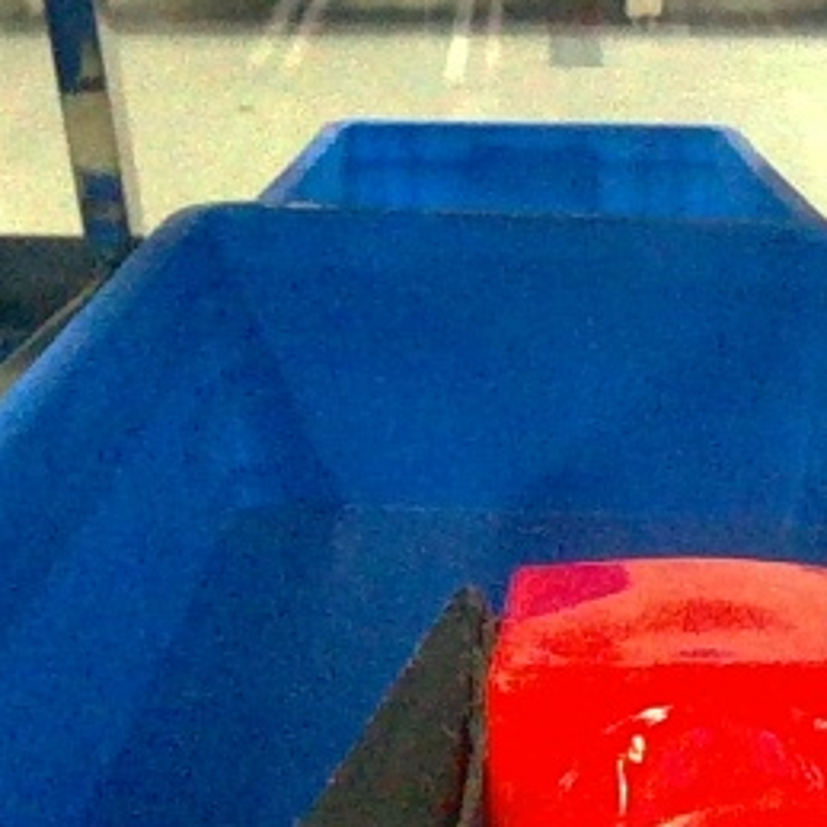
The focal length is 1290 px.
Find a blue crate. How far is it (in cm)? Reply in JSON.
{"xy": [413, 167], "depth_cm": 105.1}
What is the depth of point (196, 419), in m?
0.58
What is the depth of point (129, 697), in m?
0.49
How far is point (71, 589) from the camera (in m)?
0.44
